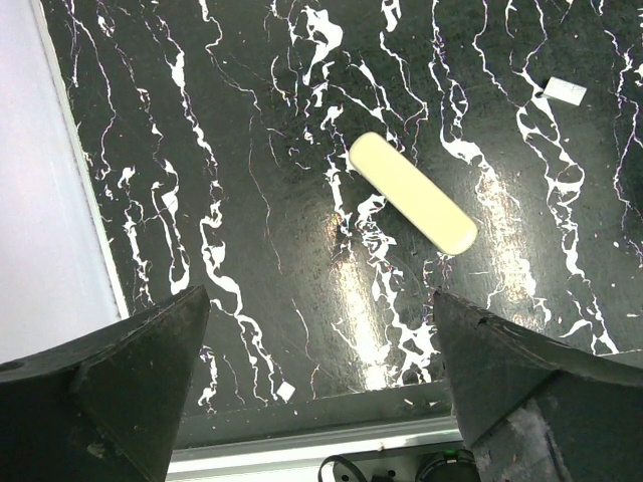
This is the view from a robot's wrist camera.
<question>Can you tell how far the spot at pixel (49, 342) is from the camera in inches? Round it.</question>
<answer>Looks like 13 inches.</answer>
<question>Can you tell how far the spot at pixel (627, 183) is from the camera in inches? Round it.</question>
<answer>Looks like 11 inches.</answer>
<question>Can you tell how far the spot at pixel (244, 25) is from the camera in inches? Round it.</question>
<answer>Looks like 12 inches.</answer>
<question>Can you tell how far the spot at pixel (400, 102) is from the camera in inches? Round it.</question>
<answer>Looks like 12 inches.</answer>
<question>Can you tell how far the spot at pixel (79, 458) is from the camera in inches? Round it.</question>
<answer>Looks like 3 inches.</answer>
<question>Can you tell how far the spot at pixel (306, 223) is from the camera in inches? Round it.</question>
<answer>Looks like 13 inches.</answer>
